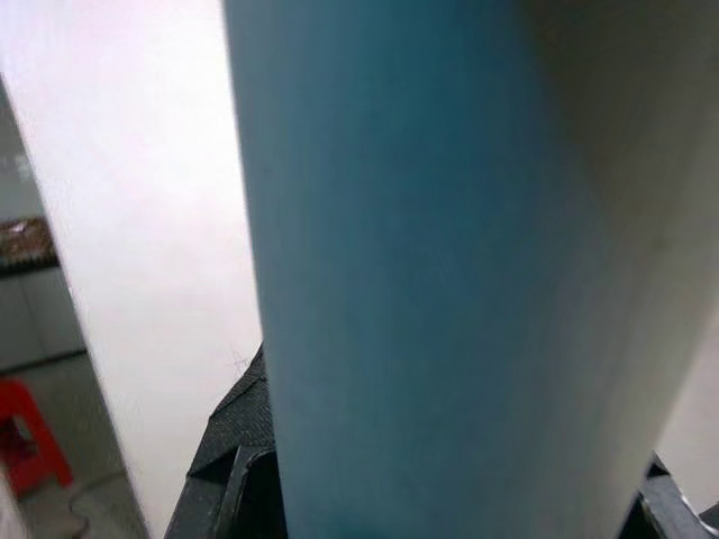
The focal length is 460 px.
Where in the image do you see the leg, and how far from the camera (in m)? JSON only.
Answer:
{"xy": [426, 270], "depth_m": 0.051}

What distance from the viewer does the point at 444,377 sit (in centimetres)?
5.4

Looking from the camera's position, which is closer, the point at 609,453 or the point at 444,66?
the point at 444,66

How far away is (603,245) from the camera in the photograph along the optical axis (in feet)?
0.17

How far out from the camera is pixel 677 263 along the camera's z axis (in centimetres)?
5.4

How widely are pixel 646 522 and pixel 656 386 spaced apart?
0.081 ft

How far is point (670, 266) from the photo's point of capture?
2.14 inches

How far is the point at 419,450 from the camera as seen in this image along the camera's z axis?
6.1 cm

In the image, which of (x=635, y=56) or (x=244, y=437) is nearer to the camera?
(x=635, y=56)

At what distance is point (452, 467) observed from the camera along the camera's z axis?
0.203 ft

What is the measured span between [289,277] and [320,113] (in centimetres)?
2.1

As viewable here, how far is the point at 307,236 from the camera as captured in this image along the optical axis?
0.06 m

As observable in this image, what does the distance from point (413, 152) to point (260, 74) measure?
0.02 meters

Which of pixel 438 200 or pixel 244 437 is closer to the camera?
pixel 438 200

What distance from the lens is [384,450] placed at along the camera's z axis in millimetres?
62

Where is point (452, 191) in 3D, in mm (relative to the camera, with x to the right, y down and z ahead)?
(10, -8, 47)

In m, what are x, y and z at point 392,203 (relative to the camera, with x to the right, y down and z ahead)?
(0.003, -0.007, 0.048)

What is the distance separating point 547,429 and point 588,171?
0.110ft
